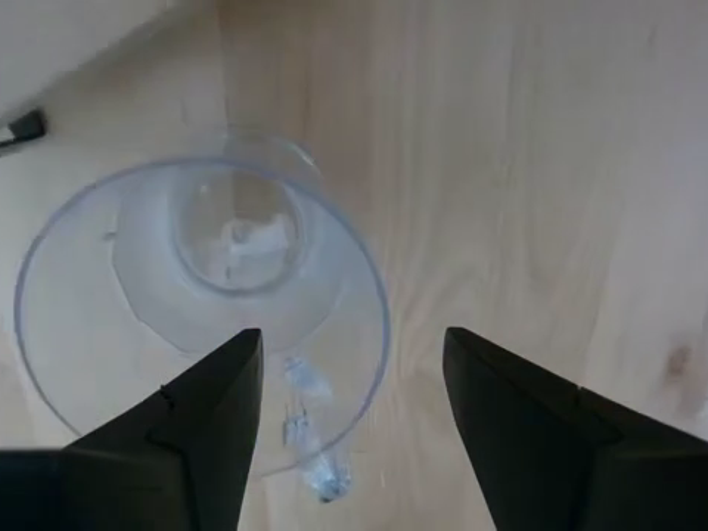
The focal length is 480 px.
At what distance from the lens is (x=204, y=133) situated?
0.506 ft

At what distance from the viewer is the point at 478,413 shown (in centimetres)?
9.0

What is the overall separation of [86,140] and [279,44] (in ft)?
0.230

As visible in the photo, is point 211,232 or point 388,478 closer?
point 211,232

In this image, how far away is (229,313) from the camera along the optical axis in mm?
177

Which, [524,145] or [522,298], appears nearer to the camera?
[524,145]

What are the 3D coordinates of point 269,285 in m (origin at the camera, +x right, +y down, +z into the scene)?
(-0.032, 0.007, 0.175)

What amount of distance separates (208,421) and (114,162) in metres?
0.120

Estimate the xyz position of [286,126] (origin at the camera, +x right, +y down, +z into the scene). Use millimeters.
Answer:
(-22, -46, 157)

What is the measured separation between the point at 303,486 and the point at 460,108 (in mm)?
171

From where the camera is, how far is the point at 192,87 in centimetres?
14.9

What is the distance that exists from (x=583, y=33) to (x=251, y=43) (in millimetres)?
107

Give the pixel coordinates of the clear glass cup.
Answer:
(202, 310)

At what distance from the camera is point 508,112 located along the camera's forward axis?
166 millimetres

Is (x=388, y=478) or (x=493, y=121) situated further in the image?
(x=388, y=478)

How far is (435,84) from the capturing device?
6.28 inches

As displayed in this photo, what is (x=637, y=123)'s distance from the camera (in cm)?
17.3

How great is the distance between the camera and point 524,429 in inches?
2.97
